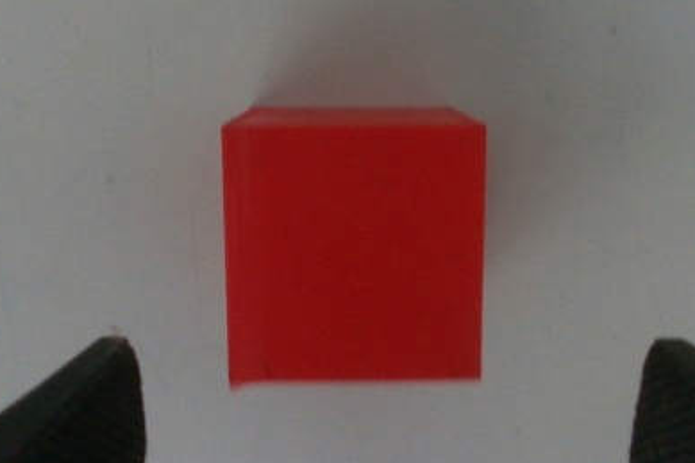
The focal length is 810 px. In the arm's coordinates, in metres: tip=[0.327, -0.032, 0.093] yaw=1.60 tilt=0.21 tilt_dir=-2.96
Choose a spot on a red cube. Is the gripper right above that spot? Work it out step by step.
Red cube: at (354, 247)
Spot straight below the gripper: (386, 328)
Gap right in the image ≈ -0.007 m
Gap up in the image ≈ 0.015 m
Image right, in the arm's axes = (cos(yaw), sin(yaw)) = (cos(1.60), sin(1.60)) = (-0.029, 1.000)
Image up, in the arm's axes = (-sin(yaw), cos(yaw)) = (-1.000, -0.029)
Move = gap right × image right + gap up × image up = -0.007 × (-0.029, 1.000) + 0.015 × (-1.000, -0.029) = (-0.015, -0.007) m
Goal = tip + move = (0.327, -0.032) + (-0.015, -0.007) = (0.312, -0.039) m
Distance to move = √((-0.015)² + (-0.007)²) = 0.017 m
Lined up (within 0.02 m)? 0.017 < 0.02, so yes
